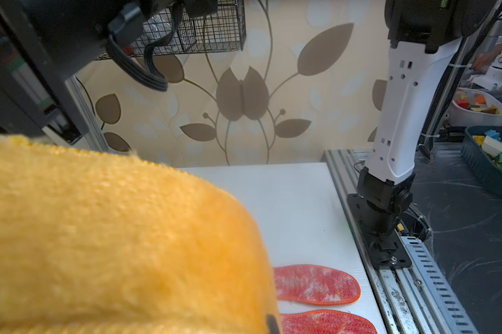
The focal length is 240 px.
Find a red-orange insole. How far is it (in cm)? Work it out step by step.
Location: (307, 284)
Edge pixels: (314, 304), (319, 265)
Apparent size = √((319 - 314)² + (304 - 265)²) = 39 px
Physical size ≈ 7.0 cm
Distance = focal length × physical size / apparent size = 240 × 7.0 / 39 = 43.1 cm
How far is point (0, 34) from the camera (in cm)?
8.4
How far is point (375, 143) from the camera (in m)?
0.380
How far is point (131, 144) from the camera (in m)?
0.774
